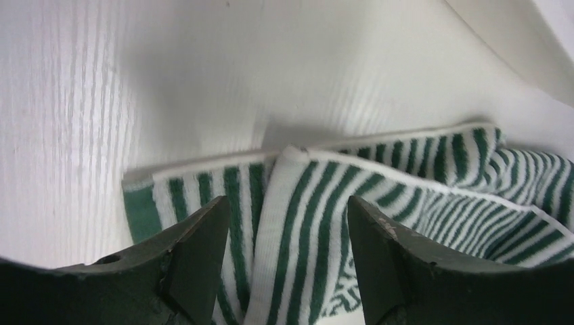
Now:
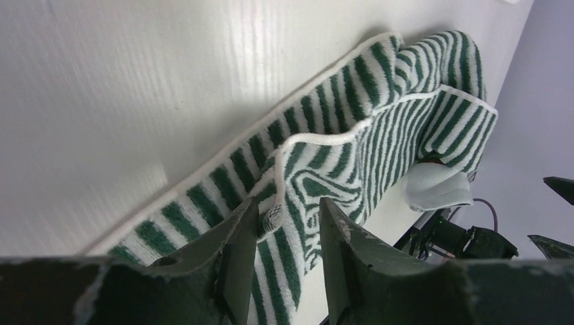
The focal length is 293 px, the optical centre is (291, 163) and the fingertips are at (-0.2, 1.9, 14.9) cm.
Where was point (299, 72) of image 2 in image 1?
[401, 121]
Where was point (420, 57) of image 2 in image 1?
[519, 162]
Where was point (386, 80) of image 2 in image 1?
[478, 162]
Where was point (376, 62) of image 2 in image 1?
[474, 144]
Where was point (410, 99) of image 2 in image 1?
[495, 201]
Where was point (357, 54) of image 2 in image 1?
[459, 131]
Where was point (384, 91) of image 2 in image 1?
[474, 170]
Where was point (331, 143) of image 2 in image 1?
[406, 183]
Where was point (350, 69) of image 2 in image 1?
[447, 141]
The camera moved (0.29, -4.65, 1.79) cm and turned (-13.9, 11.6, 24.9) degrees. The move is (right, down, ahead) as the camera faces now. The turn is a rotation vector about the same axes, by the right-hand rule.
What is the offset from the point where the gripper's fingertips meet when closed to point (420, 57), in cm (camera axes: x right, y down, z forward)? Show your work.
Match in image 1: (519, 162)
Lens distortion: small
Without the rotation = (519, 162) rotated by (13.9, -11.6, -24.9) degrees = (414, 16)
Disparity in y = 16 - 57 = -41 px
Pixels from centre = 16 - 163 = -147 px
Depth = (focal length * move down - pixels from centre * move ahead) / disparity = (293 * (-4.65) - (-147) * 1.79) / (-41) = (-1362.45 - (-263.13)) / (-41) = -1099.32 / (-41) = 26.8 cm
Right of the camera = (x - centre x) * depth / focal length = (420 - 291) * 26.8 / 293 = 11.8 cm
Down from the camera = (y - centre y) * depth / focal length = (57 - 163) * 26.8 / 293 = -9.7 cm
From the fingertips = (right, down, depth) - fingertips = (11.8, -9.7, 26.8) - (-0.2, 1.9, 14.9) = (12.0, -11.6, 11.9) cm
Between the fingers? no
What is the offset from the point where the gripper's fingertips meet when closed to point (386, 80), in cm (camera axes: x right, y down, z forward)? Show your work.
Match in image 1: (478, 162)
Lens distortion: small
Without the rotation = (478, 162) rotated by (13.9, -11.6, -24.9) degrees = (381, 30)
Disparity in y = 30 - 80 = -50 px
Pixels from centre = 30 - 163 = -133 px
Depth = (focal length * move down - pixels from centre * move ahead) / disparity = (293 * (-4.65) - (-133) * 1.79) / (-50) = (-1362.45 - (-238.07)) / (-50) = -1124.38 / (-50) = 22.5 cm
Right of the camera = (x - centre x) * depth / focal length = (386 - 291) * 22.5 / 293 = 7.3 cm
Down from the camera = (y - centre y) * depth / focal length = (80 - 163) * 22.5 / 293 = -6.4 cm
From the fingertips = (right, down, depth) - fingertips = (7.3, -6.4, 22.5) - (-0.2, 1.9, 14.9) = (7.5, -8.3, 7.6) cm
Between the fingers? no
